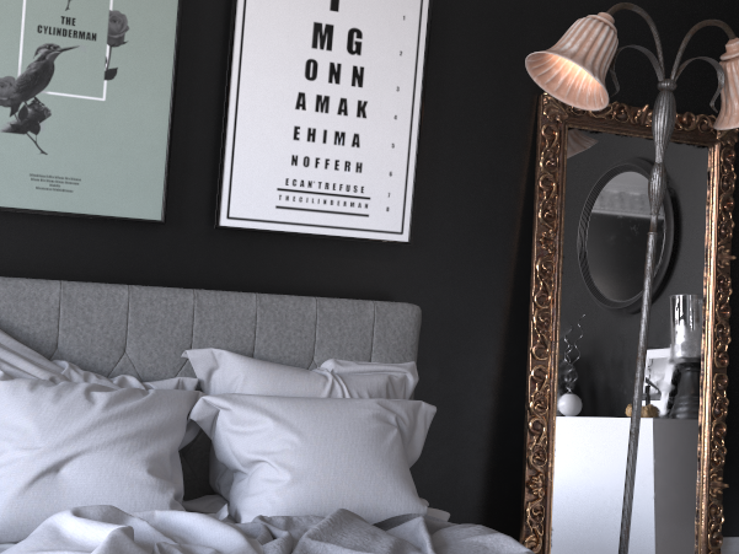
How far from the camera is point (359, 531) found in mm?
2987

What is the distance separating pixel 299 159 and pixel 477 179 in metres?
0.78

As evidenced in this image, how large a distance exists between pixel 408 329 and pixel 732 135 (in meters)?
1.77

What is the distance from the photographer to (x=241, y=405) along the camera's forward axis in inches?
136

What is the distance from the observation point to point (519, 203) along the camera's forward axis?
4469mm

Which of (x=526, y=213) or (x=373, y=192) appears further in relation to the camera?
(x=526, y=213)

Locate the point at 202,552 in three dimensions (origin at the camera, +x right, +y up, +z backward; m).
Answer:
(-0.41, -0.67, -2.65)

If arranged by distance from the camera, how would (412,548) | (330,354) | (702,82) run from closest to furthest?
(412,548) < (330,354) < (702,82)

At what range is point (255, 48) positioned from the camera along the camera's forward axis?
12.9 ft

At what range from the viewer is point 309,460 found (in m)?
3.35

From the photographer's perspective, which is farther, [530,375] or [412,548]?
[530,375]

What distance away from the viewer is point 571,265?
14.7 feet

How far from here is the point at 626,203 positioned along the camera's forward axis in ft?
15.1

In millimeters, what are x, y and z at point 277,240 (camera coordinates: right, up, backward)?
(-346, 138, -4069)

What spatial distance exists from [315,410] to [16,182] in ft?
4.18

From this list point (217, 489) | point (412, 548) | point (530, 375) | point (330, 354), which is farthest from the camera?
point (530, 375)

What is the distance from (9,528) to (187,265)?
1264 millimetres

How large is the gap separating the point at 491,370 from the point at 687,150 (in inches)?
51.0

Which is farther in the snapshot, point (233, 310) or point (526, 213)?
point (526, 213)

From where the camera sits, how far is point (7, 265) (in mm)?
3693

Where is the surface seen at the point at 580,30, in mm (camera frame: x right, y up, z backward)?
(709, 830, -3697)

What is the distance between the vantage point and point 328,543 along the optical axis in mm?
2810

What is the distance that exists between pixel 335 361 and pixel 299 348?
142 millimetres
